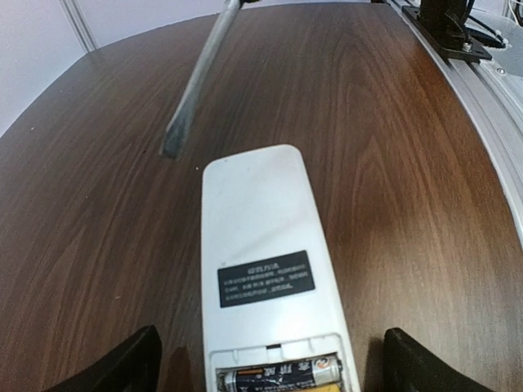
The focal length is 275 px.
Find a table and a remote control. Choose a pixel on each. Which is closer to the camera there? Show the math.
Table: at (392, 123), depth ≈ 17.0 cm
Remote control: at (261, 237), depth ≈ 11.4 cm
Comparison: 11.4 < 17.0
Closer to the camera: remote control
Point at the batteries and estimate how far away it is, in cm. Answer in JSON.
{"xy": [282, 378], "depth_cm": 8.0}
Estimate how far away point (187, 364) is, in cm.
10.2
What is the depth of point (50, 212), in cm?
17.8
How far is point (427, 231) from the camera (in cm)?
12.0
